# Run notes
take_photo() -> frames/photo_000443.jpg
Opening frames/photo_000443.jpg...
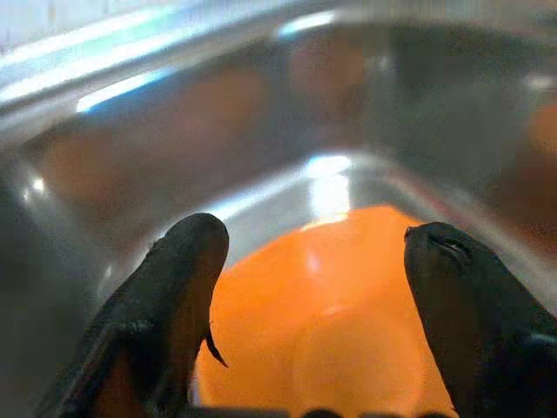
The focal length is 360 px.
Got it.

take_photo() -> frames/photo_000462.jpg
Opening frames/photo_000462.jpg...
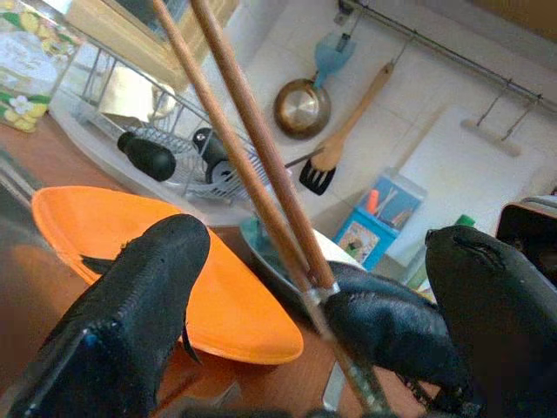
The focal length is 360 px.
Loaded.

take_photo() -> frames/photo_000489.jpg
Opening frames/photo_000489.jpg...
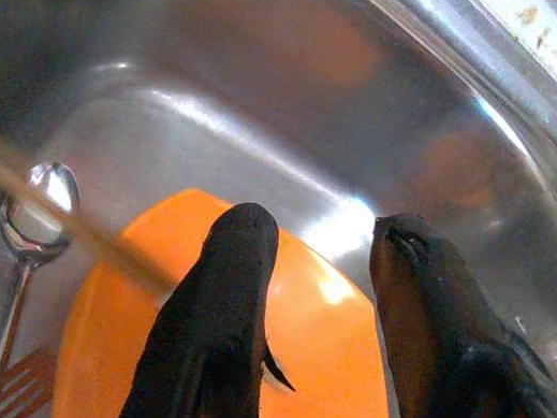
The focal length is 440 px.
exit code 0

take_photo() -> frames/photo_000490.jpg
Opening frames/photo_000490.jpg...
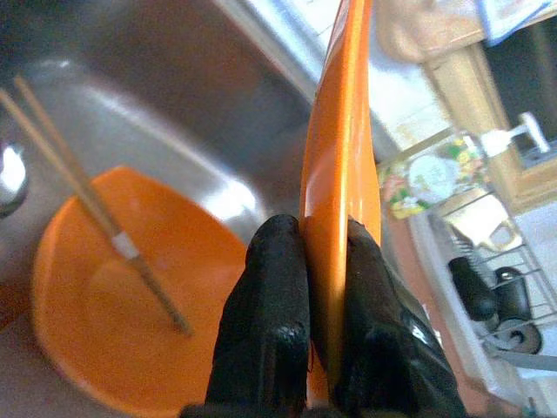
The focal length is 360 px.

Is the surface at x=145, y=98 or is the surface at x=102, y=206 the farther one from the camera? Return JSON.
{"value": "surface at x=145, y=98"}
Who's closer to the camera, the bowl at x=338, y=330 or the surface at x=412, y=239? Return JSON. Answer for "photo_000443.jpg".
{"value": "surface at x=412, y=239"}
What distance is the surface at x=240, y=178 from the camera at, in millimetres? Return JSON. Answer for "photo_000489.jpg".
{"value_mm": 339}
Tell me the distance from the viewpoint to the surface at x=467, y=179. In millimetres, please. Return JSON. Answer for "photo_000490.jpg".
{"value_mm": 423}
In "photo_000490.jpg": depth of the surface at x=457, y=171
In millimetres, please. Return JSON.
{"value_mm": 420}
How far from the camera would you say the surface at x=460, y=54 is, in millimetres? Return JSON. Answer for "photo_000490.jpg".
{"value_mm": 462}
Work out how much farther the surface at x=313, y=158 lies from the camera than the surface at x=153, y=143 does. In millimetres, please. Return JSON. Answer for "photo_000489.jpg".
{"value_mm": 56}
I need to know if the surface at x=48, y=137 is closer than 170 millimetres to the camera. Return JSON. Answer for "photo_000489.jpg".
{"value": false}
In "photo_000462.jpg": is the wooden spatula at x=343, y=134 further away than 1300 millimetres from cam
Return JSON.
{"value": false}
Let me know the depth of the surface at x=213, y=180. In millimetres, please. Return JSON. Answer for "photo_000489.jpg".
{"value_mm": 326}
